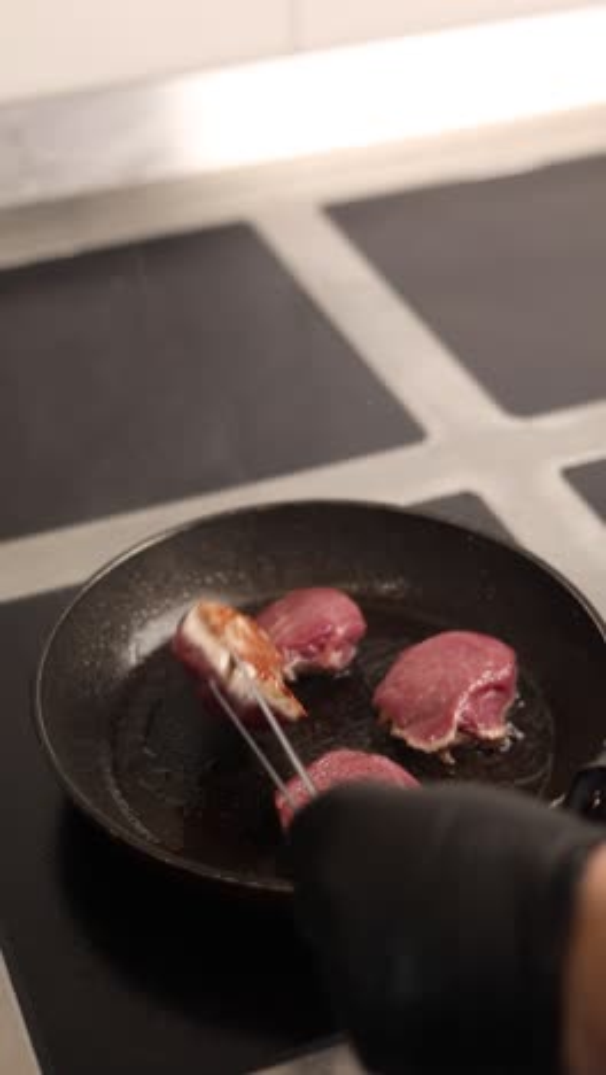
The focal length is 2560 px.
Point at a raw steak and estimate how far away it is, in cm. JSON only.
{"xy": [448, 690], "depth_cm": 122.7}
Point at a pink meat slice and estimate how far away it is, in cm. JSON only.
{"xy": [340, 775], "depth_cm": 118.5}
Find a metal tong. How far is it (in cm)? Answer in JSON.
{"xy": [274, 731], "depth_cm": 123.3}
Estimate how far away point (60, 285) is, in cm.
174.2
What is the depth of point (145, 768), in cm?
123.4
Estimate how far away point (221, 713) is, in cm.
126.4
